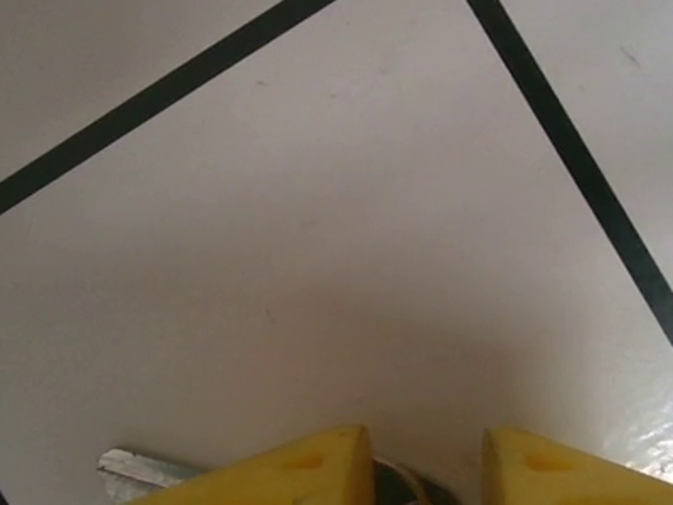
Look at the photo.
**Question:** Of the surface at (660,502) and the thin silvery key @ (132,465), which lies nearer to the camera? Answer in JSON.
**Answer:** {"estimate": "surface at (660,502)"}

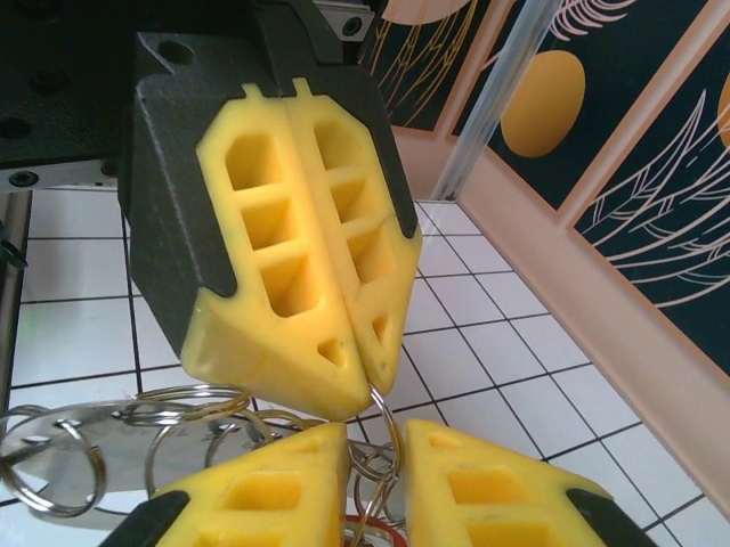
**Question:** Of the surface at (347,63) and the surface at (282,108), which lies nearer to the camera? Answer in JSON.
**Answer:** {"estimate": "surface at (282,108)"}

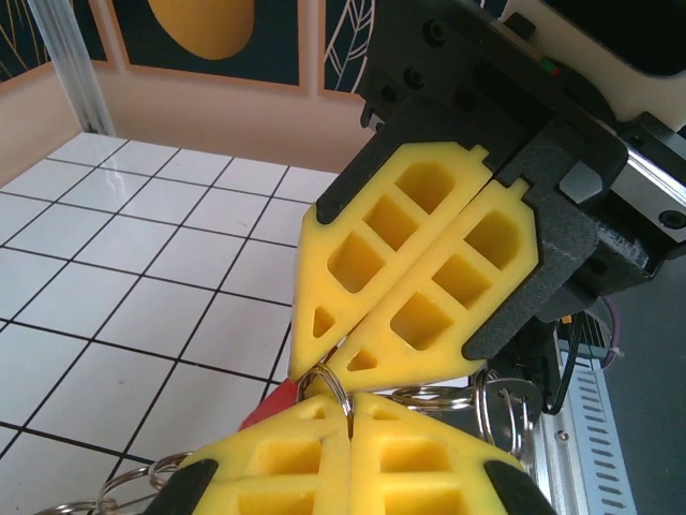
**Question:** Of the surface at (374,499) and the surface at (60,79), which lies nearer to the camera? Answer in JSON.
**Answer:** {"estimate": "surface at (374,499)"}

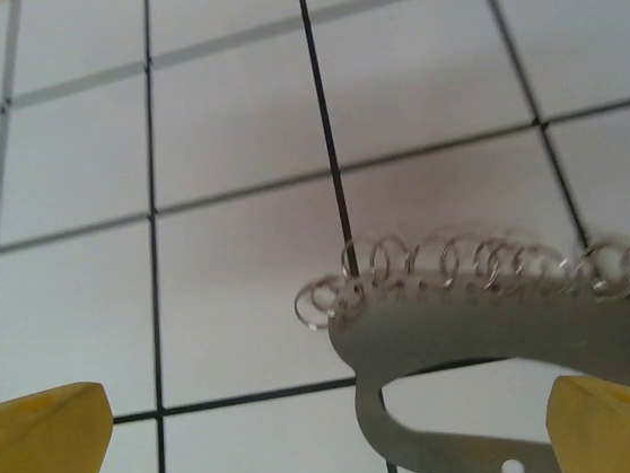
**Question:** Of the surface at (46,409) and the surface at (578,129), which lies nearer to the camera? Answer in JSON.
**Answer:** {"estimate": "surface at (46,409)"}

